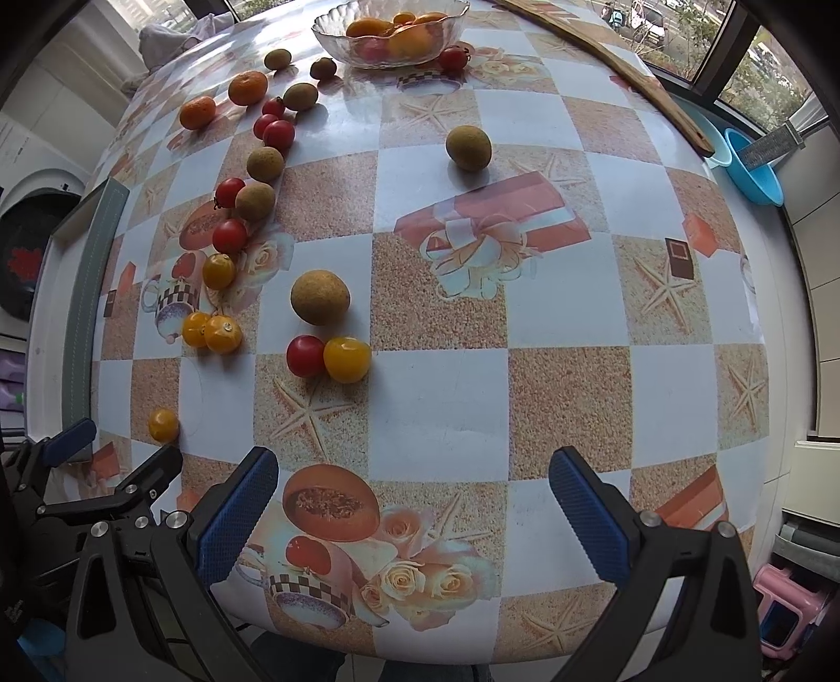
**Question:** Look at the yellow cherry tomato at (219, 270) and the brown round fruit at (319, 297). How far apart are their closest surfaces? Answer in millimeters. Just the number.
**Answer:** 53

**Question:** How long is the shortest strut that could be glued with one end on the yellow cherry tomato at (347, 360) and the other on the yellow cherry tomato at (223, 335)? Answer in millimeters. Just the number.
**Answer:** 57

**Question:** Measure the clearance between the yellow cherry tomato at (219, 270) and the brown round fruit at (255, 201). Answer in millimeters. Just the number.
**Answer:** 26

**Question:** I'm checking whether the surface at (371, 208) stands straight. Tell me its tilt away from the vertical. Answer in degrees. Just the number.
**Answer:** 90

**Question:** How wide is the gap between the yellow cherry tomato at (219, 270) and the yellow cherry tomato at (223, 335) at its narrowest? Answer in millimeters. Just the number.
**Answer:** 20

